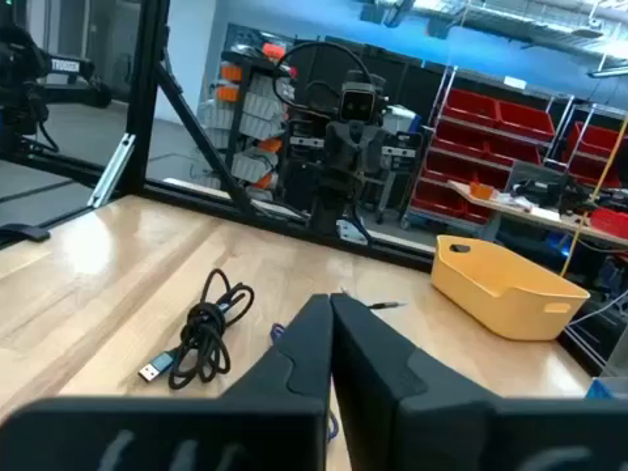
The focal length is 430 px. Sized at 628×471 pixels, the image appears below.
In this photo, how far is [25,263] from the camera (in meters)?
0.43

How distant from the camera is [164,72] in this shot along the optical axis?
678mm

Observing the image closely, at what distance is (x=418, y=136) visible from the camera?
58.0 centimetres

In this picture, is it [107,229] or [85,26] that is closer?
[107,229]

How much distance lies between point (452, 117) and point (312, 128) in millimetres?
3998

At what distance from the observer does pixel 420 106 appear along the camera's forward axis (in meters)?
4.40

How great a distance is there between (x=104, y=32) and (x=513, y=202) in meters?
4.54

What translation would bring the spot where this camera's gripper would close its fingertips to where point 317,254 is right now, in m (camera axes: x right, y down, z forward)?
(0.001, 0.012, 0.580)

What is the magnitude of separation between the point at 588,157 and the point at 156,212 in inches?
187.05

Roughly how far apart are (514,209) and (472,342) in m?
2.08

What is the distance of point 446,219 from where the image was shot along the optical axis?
14.287 ft

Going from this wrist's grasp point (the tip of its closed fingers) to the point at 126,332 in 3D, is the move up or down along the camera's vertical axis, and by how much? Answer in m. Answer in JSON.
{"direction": "down", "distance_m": 0.068}

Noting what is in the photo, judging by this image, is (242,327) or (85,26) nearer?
(242,327)

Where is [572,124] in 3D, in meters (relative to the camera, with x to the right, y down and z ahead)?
(2.590, -1.113, 4.382)

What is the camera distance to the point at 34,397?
0.27 m

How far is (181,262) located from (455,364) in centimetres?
34.8

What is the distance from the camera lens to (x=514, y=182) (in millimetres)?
2711

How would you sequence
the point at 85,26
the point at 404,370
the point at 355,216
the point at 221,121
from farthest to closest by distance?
the point at 85,26 → the point at 221,121 → the point at 355,216 → the point at 404,370

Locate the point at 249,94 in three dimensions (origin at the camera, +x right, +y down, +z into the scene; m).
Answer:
(-0.410, -0.882, 2.617)

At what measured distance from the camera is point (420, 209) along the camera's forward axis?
14.459 ft

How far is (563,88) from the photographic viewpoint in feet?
15.09

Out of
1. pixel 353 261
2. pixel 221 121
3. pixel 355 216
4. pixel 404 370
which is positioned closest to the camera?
pixel 404 370

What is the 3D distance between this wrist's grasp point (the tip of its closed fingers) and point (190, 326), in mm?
270

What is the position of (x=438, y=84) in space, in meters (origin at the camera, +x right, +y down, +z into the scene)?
(1.256, -1.530, 4.340)

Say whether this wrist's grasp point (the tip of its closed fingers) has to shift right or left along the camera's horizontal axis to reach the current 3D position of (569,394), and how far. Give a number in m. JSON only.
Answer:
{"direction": "right", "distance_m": 0.278}

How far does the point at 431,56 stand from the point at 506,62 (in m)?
0.79
